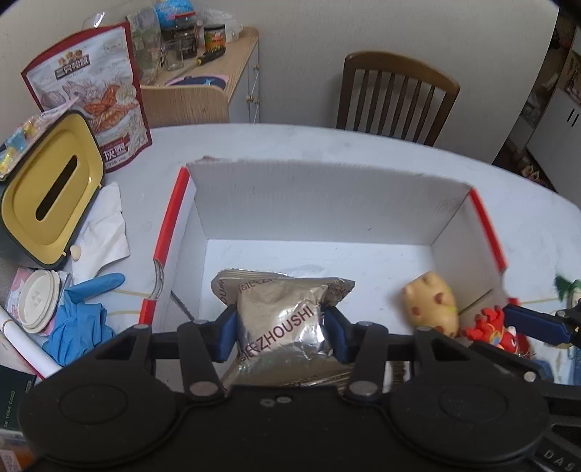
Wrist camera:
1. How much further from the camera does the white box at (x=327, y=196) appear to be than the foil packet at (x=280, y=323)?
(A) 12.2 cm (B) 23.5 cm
(A) 12.2 cm
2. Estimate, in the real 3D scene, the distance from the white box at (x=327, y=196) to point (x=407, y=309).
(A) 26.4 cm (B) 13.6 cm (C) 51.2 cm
(B) 13.6 cm
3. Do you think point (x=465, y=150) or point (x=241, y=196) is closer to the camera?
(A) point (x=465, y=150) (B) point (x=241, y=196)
(B) point (x=241, y=196)
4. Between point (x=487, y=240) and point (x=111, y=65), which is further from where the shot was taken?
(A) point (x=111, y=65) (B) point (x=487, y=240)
(A) point (x=111, y=65)
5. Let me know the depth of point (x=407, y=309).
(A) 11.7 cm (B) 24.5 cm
(B) 24.5 cm
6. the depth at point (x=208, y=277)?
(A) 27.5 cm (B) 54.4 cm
(A) 27.5 cm
